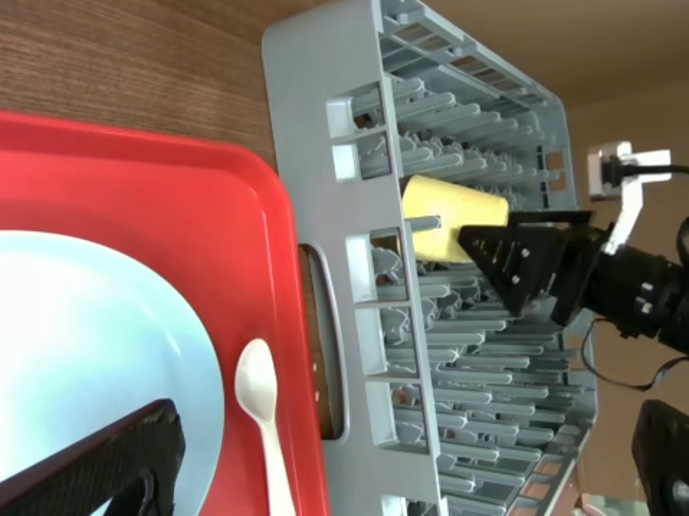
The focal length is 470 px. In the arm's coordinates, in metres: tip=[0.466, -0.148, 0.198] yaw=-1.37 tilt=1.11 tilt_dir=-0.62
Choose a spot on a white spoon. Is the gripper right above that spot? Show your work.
White spoon: pixel (256, 377)
Spot straight below the gripper: (35, 381)
Offset right in the picture ≈ 0.118 m
Offset up in the picture ≈ -0.002 m
Picture right, in the arm's axes = (cos(yaw), sin(yaw)) = (cos(-1.37), sin(-1.37)) = (0.199, -0.980)
Picture up, in the arm's axes = (-sin(yaw), cos(yaw)) = (0.980, 0.199)
Move = offset right × picture right + offset up × picture up = 0.118 × (0.199, -0.980) + (-0.002) × (0.980, 0.199) = (0.022, -0.116) m
Goal = tip + move = (0.466, -0.148) + (0.022, -0.116) = (0.488, -0.264) m
Distance to move = √(0.022² + (-0.116)²) = 0.118 m
Lined up (within 0.02 m)? 0.118 ≥ 0.02, so no
